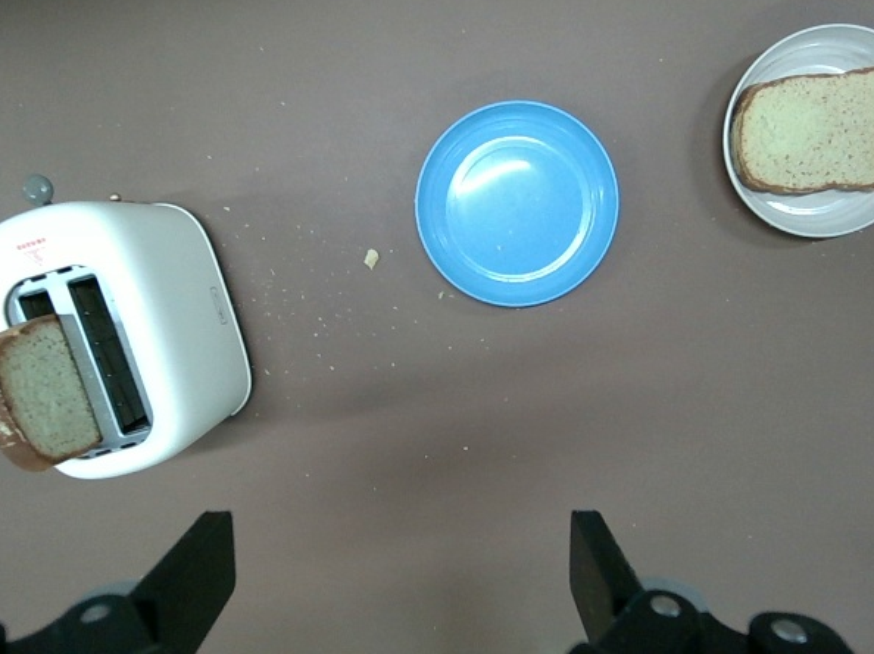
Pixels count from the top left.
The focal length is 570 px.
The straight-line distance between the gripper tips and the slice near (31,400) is thirty-six centimetres.
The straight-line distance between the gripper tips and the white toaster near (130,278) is thirty-seven centimetres.
